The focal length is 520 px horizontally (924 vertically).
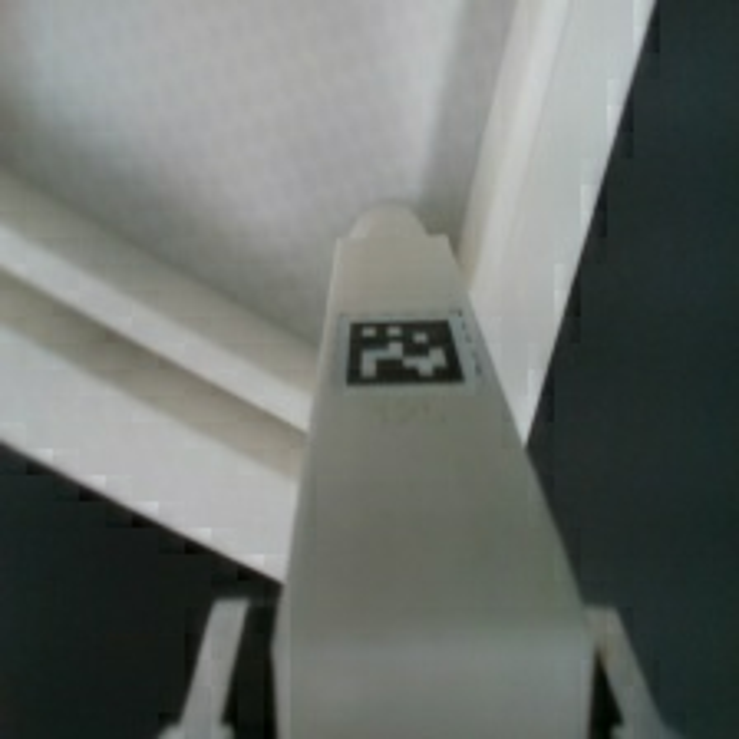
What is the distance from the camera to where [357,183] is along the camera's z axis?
17.1cm

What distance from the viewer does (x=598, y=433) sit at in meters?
0.192

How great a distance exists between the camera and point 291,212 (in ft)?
0.566

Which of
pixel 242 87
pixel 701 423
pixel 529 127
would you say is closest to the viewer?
pixel 529 127

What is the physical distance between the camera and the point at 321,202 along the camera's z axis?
172 mm

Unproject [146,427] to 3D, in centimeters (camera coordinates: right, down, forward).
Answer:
(-6.8, 1.1, 15.6)

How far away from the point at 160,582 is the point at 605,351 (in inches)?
6.72

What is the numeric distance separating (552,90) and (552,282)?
0.030 metres

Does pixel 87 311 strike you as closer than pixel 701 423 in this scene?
Yes

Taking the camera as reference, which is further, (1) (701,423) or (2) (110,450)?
(1) (701,423)

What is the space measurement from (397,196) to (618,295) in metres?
0.080

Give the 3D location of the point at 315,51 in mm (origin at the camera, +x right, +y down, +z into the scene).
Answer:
(-19, -55, 163)

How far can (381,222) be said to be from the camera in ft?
0.542

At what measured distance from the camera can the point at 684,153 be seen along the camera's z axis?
17.4 cm

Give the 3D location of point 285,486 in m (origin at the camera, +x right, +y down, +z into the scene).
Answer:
(-0.028, 0.021, 0.161)

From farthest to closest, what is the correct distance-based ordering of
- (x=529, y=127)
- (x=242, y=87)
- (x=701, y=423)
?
1. (x=701, y=423)
2. (x=242, y=87)
3. (x=529, y=127)

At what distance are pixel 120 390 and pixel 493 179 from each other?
0.378ft

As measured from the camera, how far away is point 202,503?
0.161 metres

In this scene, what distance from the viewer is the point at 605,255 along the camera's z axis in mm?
179

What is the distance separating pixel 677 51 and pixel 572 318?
0.057m

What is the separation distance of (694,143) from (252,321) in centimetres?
15.0

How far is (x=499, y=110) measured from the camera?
158 millimetres

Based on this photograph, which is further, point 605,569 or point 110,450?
point 605,569
